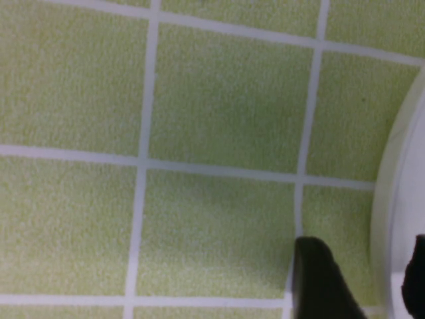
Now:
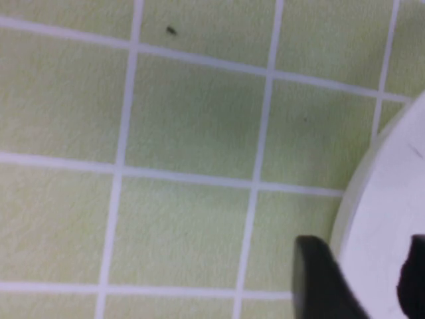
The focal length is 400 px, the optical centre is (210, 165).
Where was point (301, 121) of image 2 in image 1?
[357, 100]
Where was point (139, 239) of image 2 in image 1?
[167, 243]
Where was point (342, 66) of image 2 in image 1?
[406, 33]
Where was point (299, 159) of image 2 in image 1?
[354, 146]
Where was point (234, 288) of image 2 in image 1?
[282, 297]
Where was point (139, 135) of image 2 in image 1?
[165, 122]
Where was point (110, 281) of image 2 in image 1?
[138, 292]
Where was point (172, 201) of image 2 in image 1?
[205, 199]
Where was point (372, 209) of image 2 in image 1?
out of view
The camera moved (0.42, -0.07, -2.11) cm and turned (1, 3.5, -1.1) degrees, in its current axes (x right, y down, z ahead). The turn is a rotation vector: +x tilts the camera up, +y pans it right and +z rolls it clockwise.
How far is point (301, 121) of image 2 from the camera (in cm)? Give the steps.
Same point in image 1: (357, 100)
Lens distortion: small
Without the rotation = (357, 100) rotated by (-1, -3.5, 1.1) degrees = (331, 111)
Shift in x = 331 - 301 = 30 px
Pixels from centre = 331 - 210 = 121 px
Depth = (focal length * move right - pixels from centre * move ahead) / shift = (400 * 0.42 - 121 * (-2.11)) / 30 = (168 - (-255.31)) / 30 = 423.31 / 30 = 14.1 cm
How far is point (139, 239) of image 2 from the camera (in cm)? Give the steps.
Same point in image 1: (167, 243)
Lens distortion: small
Without the rotation = (167, 243) rotated by (-1, -3.5, 1.1) degrees = (140, 250)
Shift in y = 250 - 239 = 11 px
Pixels from centre = 250 - 165 = 85 px
Depth = (focal length * move down - pixels from centre * move ahead) / shift = (400 * (-0.07) - 85 * (-2.11)) / 11 = (-28 - (-179.35)) / 11 = 151.35 / 11 = 13.8 cm
